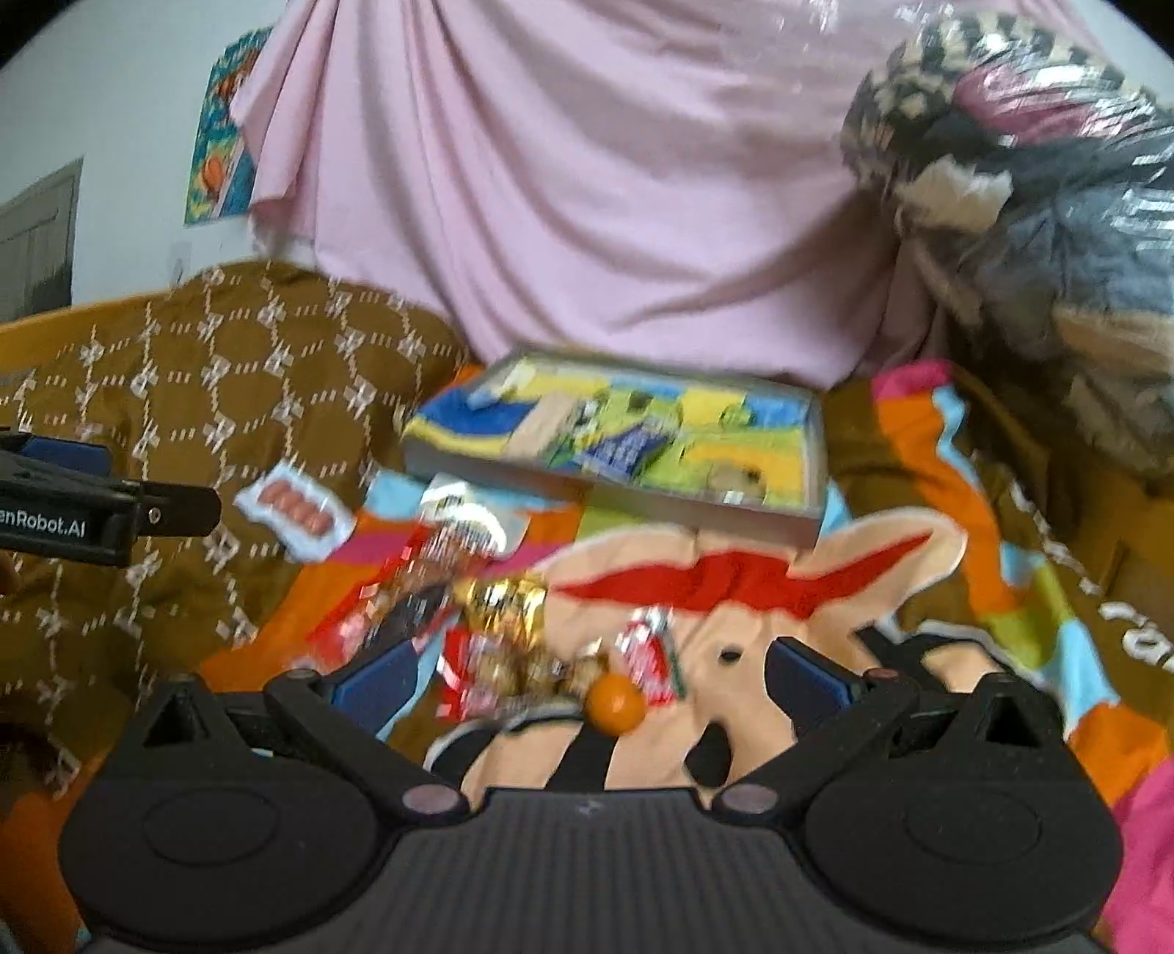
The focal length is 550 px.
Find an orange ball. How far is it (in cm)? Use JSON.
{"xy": [615, 705], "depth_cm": 28.2}
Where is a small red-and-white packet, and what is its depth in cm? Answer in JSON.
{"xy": [650, 654], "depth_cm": 32.5}
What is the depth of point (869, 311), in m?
0.583
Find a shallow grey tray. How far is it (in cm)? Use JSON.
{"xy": [610, 499], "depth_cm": 40.1}
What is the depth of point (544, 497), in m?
0.420
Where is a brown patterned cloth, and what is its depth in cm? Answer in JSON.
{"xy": [184, 412], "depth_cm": 38.5}
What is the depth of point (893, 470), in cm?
39.1
